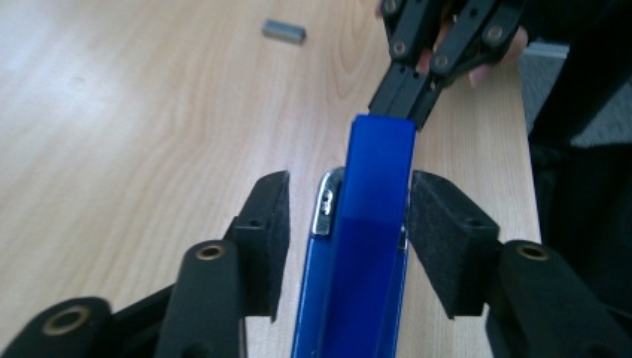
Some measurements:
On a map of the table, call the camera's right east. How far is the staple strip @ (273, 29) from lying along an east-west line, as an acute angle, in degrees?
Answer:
around 21 deg
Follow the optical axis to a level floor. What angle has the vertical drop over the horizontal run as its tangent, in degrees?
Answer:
around 62 deg
